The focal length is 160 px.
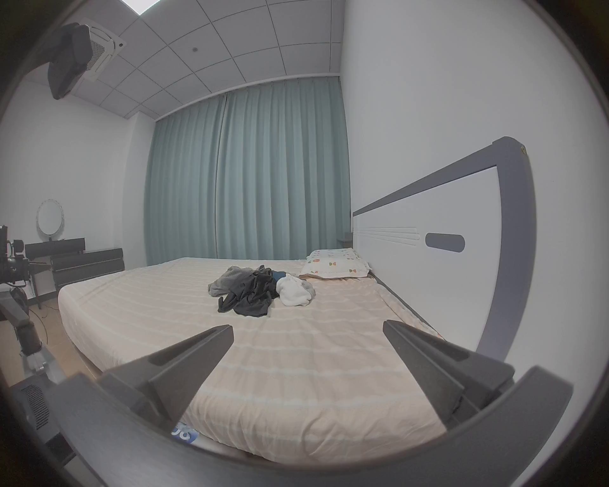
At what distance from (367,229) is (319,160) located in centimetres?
120.7

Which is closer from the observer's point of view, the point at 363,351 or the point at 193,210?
the point at 363,351

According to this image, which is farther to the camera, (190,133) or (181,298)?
(190,133)

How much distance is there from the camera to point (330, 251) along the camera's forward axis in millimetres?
1460

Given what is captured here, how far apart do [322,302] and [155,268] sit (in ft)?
4.889

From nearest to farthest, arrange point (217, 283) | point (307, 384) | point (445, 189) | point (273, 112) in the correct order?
1. point (307, 384)
2. point (445, 189)
3. point (217, 283)
4. point (273, 112)

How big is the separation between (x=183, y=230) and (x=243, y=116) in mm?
1823

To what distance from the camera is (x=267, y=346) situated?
1.275ft

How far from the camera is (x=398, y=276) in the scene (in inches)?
23.96

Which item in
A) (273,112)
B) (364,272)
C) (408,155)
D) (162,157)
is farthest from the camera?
(162,157)

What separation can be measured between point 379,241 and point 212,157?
7.625 ft

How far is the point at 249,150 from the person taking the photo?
188.2 cm

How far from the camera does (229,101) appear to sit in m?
1.837

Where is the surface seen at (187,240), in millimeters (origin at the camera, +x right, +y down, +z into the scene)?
(-1684, -51, 2087)

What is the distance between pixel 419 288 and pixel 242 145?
2.349 meters

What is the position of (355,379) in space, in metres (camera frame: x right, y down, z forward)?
(0.105, 0.275, 0.269)

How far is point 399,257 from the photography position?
608 millimetres

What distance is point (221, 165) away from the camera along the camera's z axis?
193.4 cm

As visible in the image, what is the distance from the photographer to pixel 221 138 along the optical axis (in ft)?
6.198

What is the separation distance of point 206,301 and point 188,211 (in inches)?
78.03

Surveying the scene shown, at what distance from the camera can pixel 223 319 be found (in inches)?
20.31

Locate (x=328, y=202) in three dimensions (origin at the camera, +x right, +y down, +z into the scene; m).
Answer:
(0.283, -0.480, 1.876)

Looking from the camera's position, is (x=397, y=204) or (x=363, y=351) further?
(x=397, y=204)
